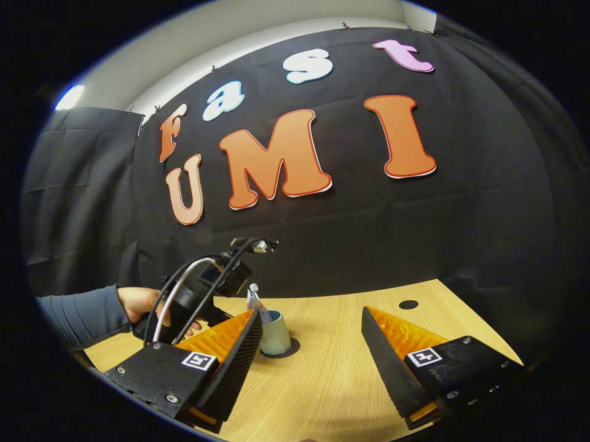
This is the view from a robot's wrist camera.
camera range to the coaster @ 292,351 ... 32 cm
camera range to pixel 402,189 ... 46 cm
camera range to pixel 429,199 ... 44 cm
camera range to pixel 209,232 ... 72 cm
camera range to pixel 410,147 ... 43 cm
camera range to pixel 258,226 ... 64 cm
